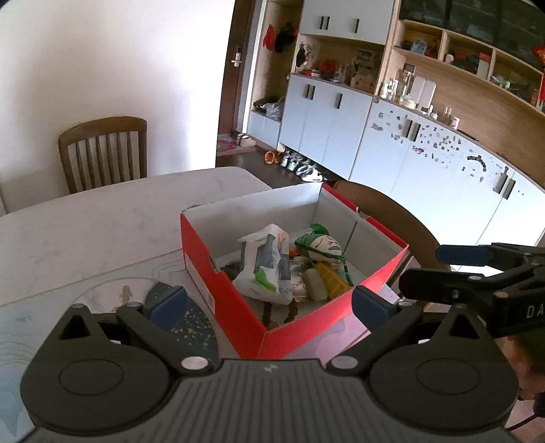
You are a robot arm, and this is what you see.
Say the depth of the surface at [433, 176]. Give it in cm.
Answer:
roughly 159.5 centimeters
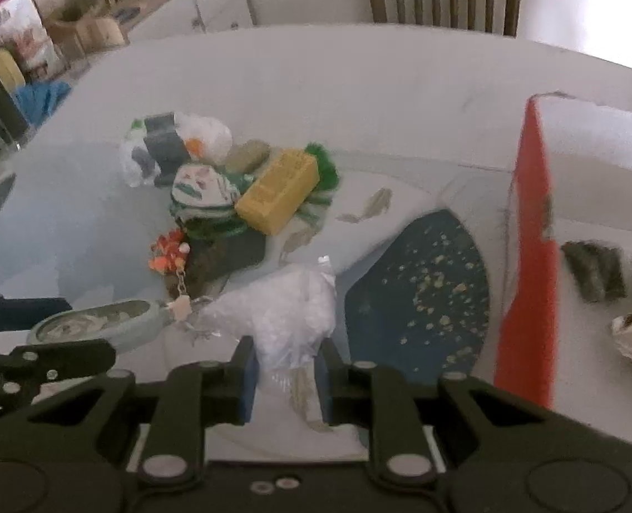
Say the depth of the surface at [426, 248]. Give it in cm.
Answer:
roughly 31.0 centimeters
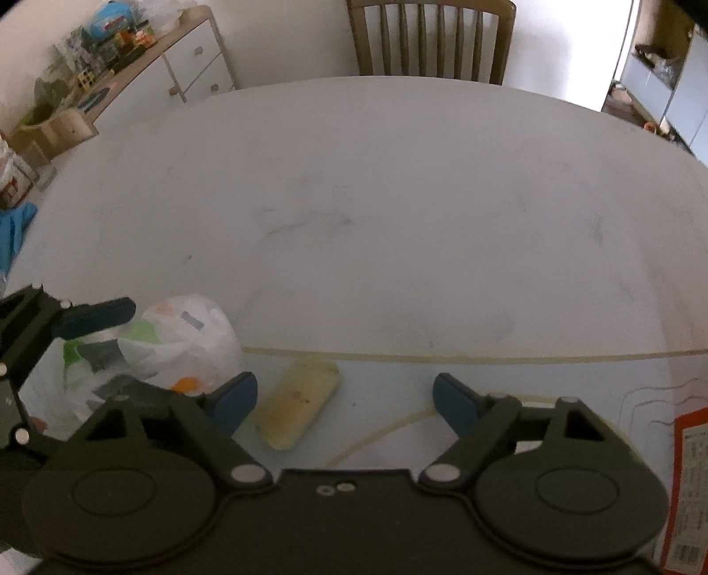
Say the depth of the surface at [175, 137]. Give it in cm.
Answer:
roughly 30.2 centimeters
